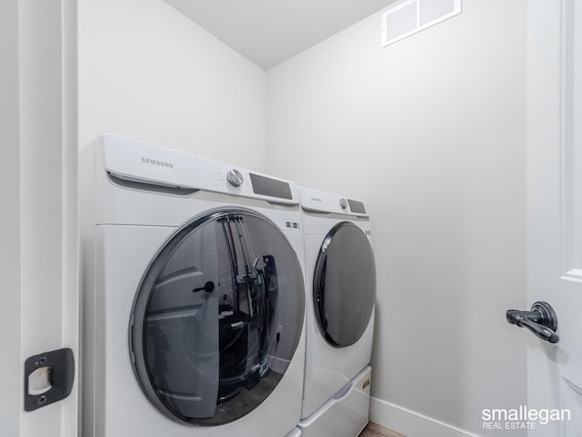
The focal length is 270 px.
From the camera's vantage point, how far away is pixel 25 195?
1.00ft

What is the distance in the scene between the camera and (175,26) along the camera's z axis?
1.60 metres

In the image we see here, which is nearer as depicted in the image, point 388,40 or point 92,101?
point 92,101

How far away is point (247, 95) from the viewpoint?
2060 millimetres

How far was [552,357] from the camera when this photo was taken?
581 millimetres

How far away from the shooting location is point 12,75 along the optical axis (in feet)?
0.96

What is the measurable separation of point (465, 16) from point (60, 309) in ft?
6.21

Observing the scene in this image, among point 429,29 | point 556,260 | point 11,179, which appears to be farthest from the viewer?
point 429,29

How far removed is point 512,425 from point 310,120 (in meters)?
1.95

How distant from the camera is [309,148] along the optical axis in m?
1.95

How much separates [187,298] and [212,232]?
0.57 feet

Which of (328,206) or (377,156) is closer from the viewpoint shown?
(328,206)

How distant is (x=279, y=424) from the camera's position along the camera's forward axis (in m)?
0.91

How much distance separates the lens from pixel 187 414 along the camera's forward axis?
2.16ft

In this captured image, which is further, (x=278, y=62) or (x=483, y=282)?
(x=278, y=62)

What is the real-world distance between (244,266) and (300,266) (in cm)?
27

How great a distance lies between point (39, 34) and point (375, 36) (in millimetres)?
1804

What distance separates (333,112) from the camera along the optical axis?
1839 millimetres

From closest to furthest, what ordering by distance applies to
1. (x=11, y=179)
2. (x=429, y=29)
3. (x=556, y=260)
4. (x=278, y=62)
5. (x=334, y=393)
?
(x=11, y=179) < (x=556, y=260) < (x=334, y=393) < (x=429, y=29) < (x=278, y=62)

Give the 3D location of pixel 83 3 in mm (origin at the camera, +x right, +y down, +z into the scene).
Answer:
(-945, -977, 1230)

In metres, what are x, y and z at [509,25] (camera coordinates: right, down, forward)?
(0.99, -0.87, 1.25)

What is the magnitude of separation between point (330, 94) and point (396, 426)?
202cm

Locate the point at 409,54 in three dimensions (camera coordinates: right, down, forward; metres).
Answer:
(0.66, -0.91, 1.54)
